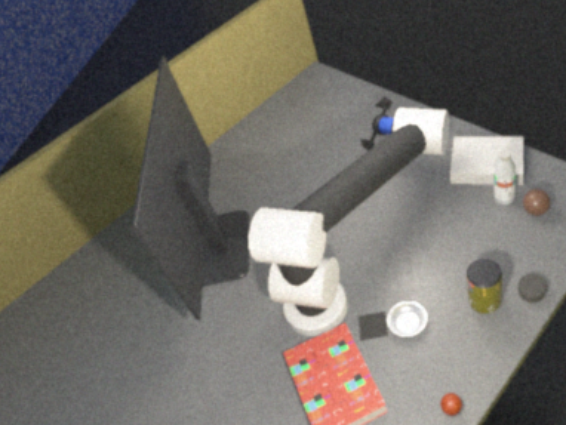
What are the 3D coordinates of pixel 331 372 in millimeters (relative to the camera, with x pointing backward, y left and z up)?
(-1292, -99, -327)

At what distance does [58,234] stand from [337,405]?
2.841 feet

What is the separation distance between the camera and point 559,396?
200.4 centimetres

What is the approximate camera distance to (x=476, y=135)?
166.6 centimetres

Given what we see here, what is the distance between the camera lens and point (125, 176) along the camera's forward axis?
176.4 cm

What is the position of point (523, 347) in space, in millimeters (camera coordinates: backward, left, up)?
(-1239, -495, -283)

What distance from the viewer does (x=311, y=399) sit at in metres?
1.27

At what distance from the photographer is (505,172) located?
1.41 meters

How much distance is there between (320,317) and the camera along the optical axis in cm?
138.2

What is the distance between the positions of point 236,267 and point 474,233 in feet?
1.92

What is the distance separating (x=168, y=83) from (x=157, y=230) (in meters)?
0.41

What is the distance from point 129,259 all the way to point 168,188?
392 millimetres

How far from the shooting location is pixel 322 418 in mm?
1235

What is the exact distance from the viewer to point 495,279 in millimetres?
1236

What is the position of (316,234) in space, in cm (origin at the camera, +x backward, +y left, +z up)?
(-122.6, -6.5, -4.3)

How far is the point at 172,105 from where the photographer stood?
150.9 cm
